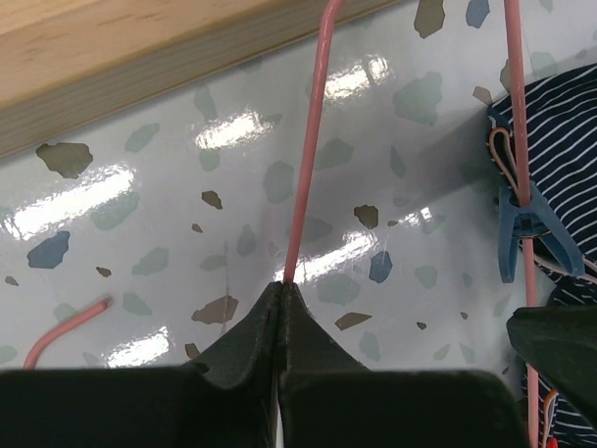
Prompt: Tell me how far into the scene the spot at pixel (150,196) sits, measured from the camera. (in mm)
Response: 161 millimetres.

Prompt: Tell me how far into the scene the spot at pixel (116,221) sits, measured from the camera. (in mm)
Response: 159 millimetres.

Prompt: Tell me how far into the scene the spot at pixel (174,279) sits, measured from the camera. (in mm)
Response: 167 millimetres.

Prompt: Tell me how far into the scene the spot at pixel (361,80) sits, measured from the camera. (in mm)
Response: 173 millimetres.

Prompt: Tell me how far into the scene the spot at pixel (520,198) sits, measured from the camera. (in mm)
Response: 149 millimetres.

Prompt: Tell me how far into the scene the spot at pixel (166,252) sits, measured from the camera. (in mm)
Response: 165 millimetres.

